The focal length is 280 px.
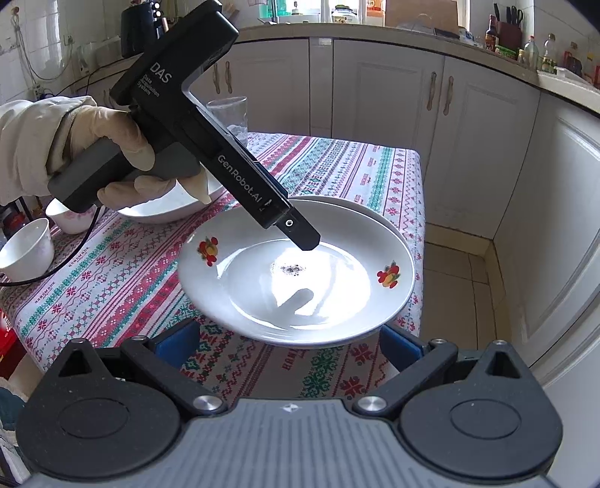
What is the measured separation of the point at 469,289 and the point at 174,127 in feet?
3.634

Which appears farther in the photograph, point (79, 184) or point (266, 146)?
point (266, 146)

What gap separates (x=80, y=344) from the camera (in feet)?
0.237

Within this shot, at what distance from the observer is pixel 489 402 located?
1.85 inches

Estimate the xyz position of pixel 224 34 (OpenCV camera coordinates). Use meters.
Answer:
(-0.041, -0.136, 0.124)

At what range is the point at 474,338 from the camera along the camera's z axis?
775 mm

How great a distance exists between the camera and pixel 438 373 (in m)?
0.069

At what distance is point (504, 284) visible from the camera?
788 millimetres

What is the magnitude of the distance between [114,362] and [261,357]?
0.128 m

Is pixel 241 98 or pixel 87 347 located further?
pixel 241 98

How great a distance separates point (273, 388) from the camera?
17.4cm

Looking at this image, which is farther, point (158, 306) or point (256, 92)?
point (256, 92)

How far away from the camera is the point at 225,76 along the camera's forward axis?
3.068 feet

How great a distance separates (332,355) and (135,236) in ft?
0.901

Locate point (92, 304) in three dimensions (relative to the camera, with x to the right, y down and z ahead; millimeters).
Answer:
(-205, 46, 229)

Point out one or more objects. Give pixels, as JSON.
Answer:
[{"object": "glass", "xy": [228, 112]}, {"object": "large white bowl", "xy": [168, 210]}]

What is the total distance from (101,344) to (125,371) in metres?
0.167

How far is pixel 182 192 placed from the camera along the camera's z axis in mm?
383
